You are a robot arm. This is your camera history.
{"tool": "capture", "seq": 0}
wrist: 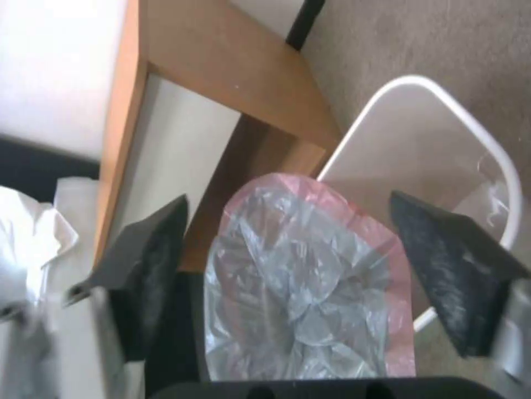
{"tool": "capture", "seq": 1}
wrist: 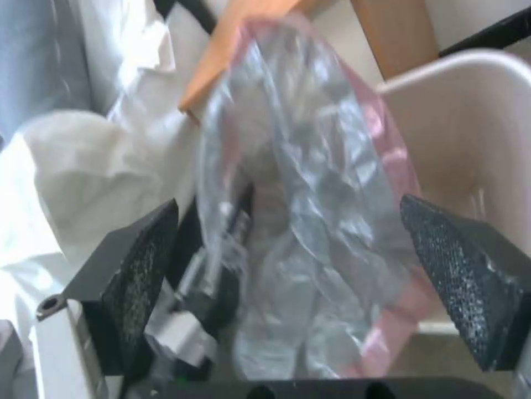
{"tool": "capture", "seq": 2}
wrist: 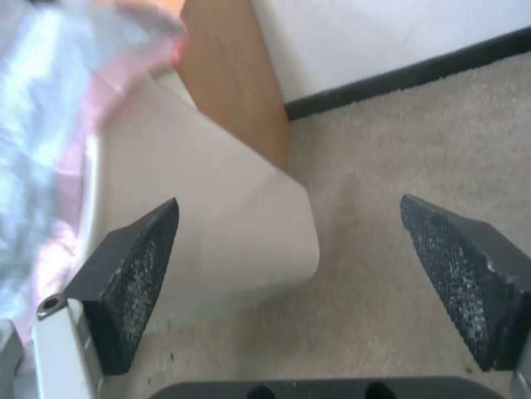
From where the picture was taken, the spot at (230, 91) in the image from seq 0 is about 42.8 centimetres away.
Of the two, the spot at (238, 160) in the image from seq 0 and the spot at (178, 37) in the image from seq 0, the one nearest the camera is the spot at (178, 37) in the image from seq 0.
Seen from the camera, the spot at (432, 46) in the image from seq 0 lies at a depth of 47.6 centimetres.
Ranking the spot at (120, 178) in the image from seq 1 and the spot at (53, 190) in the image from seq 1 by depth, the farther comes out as the spot at (120, 178) in the image from seq 1.
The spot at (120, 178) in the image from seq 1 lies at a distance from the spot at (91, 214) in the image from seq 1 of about 5.1 centimetres.
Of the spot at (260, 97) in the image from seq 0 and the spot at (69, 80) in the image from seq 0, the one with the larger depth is the spot at (69, 80) in the image from seq 0.
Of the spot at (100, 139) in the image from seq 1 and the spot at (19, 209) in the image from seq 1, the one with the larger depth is the spot at (100, 139) in the image from seq 1.
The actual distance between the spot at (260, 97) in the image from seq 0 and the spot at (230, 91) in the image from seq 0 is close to 6.7 centimetres.
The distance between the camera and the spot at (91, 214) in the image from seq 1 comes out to 31.4 centimetres.
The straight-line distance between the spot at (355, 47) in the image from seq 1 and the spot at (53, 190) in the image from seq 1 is 38.8 centimetres.
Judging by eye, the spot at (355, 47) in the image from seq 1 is 37.0 centimetres from the camera.
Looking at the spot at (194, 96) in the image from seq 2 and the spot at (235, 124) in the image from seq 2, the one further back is the spot at (235, 124) in the image from seq 2.
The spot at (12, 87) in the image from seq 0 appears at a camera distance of 61.5 centimetres.
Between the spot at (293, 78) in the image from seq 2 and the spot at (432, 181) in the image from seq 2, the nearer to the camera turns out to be the spot at (432, 181) in the image from seq 2.
